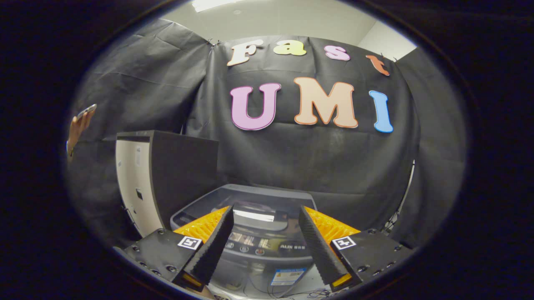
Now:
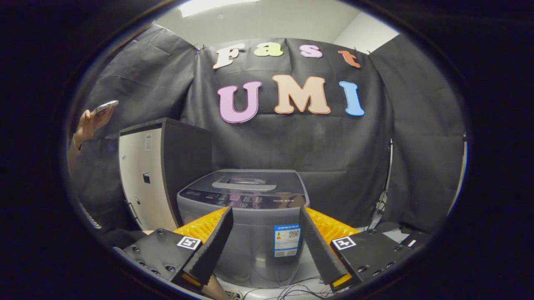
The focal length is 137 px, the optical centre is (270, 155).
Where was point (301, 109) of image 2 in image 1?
[325, 120]
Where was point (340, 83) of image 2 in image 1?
[370, 92]
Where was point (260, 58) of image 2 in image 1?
[281, 56]
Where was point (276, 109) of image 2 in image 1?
[296, 118]
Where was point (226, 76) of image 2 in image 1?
[241, 74]
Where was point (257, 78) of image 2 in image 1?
[276, 79]
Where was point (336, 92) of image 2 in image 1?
[365, 103]
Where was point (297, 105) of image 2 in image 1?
[321, 115]
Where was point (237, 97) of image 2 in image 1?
[252, 100]
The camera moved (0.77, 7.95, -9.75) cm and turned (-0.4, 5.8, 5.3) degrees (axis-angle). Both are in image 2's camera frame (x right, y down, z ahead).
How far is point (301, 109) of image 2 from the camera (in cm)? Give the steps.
Match in image 1: (325, 120)
Lens distortion: too large to triangulate
Depth by eye: about 71.3 cm
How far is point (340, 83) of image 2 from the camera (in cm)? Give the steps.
Match in image 1: (370, 92)
Lens distortion: too large to triangulate
Depth by eye: about 67.0 cm
